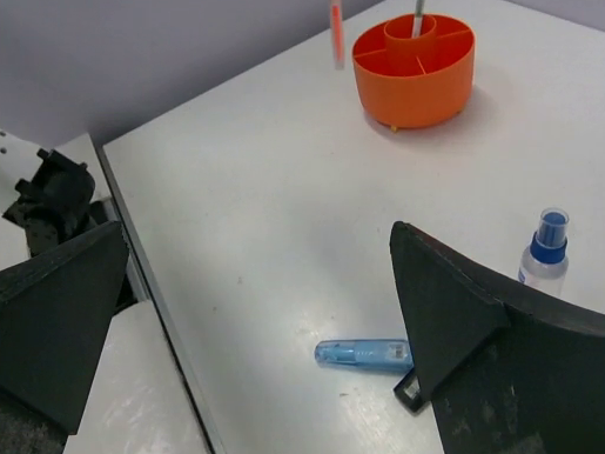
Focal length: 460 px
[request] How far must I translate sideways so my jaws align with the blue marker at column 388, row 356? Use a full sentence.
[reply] The sideways correction needed to align the end effector with the blue marker at column 388, row 356 is 10.2 centimeters to the right.
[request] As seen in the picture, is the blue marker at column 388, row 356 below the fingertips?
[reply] Yep.
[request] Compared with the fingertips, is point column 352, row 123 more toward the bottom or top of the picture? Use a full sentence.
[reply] Point column 352, row 123 is nearer the top of the picture than the fingertips.
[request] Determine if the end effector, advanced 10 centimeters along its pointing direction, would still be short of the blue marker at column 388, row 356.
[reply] Nope
